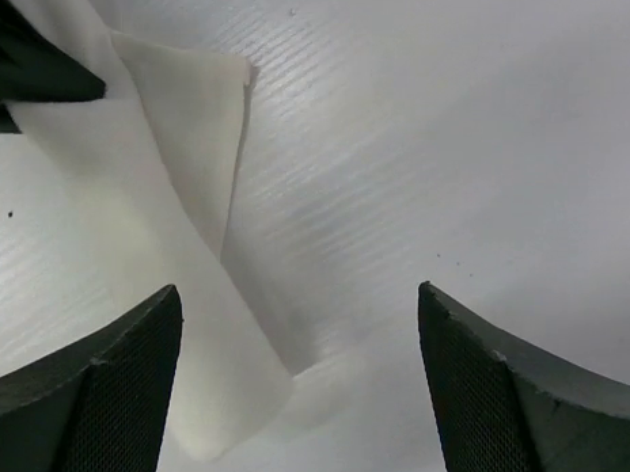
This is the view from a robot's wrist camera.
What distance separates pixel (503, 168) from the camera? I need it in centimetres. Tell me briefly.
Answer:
It's about 19.1 centimeters away.
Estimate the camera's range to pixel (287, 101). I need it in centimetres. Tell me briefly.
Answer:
The camera is 20.4 centimeters from pixel (287, 101).
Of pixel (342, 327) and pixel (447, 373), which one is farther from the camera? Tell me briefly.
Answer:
It would be pixel (342, 327).
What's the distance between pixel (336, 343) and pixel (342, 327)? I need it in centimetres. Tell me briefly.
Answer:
Estimated: 0.7 centimeters.
